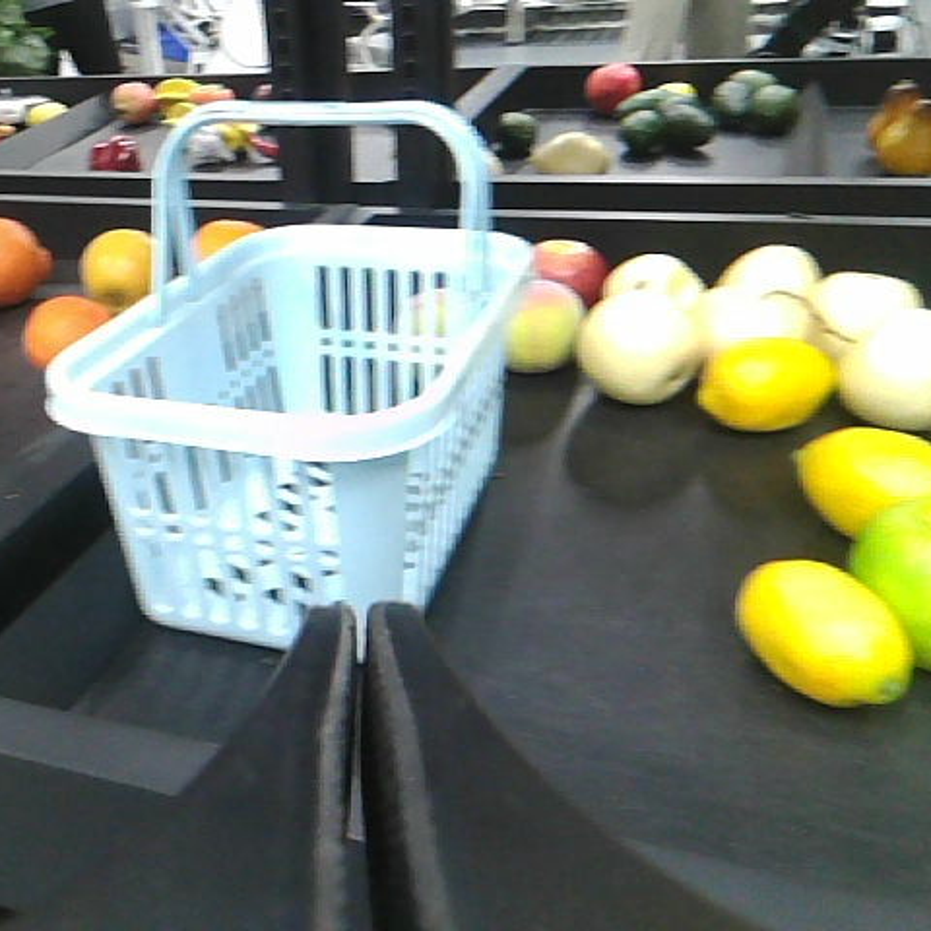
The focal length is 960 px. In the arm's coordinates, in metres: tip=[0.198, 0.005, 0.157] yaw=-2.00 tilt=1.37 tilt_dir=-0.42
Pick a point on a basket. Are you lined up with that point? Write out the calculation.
Basket: pixel (243, 514)
Where the gripper would land if lowered straight down: below the image
Offset right in the image: about -0.053 m
Offset up in the image: about 0.276 m
Image right, in the arm's axes = (cos(yaw), sin(yaw)) = (cos(-2.00), sin(-2.00)) = (-0.416, -0.909)
Image up, in the arm's axes = (-sin(yaw), cos(yaw)) = (0.909, -0.416)
Move = offset right * image right + offset up * image up = -0.053 * (-0.416, -0.909) + 0.276 * (0.909, -0.416) = (0.273, -0.067) m
Target = tip + move = (0.198, 0.005) + (0.273, -0.067) = (0.471, -0.062) m
Distance to move = sqrt(0.273^2 + (-0.067)^2) = 0.281 m
Lined up (within 0.02 m)? 0.281 >= 0.02, so no
